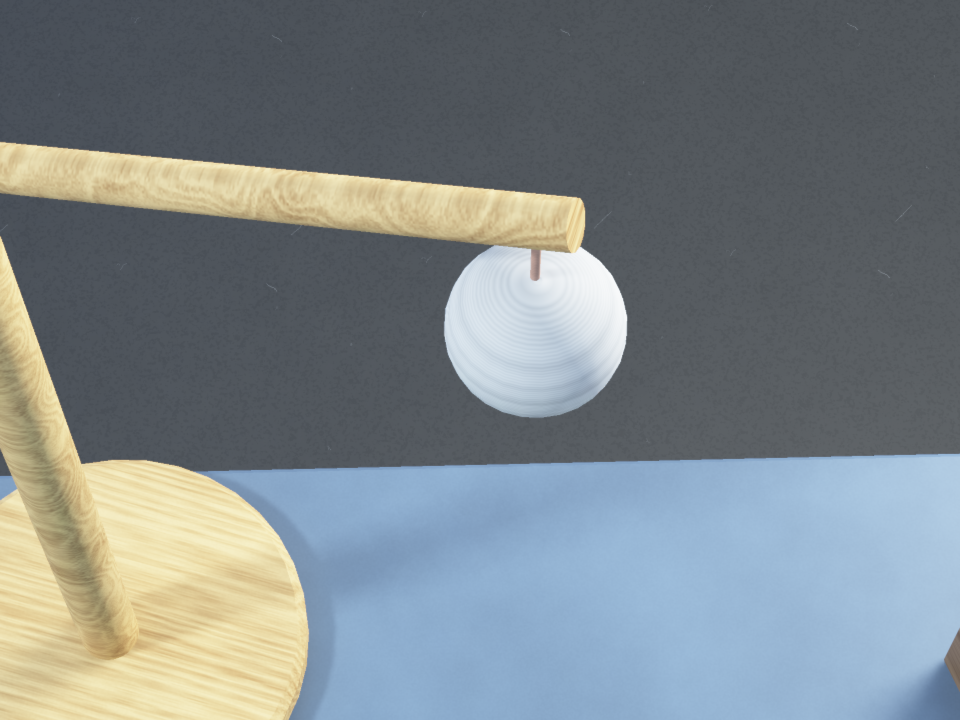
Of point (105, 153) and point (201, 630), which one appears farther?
point (201, 630)

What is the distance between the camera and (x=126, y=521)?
78.4cm

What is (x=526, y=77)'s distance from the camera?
187.0cm

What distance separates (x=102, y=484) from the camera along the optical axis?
2.596 feet

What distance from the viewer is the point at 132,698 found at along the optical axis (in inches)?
29.68

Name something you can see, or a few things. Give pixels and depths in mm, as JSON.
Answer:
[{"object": "ball", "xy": [535, 330], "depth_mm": 476}]

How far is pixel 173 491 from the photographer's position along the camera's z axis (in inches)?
31.10

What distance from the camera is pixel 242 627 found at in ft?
2.513

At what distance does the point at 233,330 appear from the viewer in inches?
69.16

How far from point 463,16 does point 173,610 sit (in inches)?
46.99

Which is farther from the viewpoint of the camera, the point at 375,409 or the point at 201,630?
the point at 375,409

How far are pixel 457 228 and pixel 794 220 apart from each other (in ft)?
4.493

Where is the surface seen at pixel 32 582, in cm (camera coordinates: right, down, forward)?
(-15.2, 7.6, 77.4)

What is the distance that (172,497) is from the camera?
2.588ft

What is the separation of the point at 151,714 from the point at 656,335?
104.1 cm

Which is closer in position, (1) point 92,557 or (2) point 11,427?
(2) point 11,427

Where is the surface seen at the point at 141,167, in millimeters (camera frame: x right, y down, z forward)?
(-73, -41, 487)

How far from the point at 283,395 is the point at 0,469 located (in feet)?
0.716
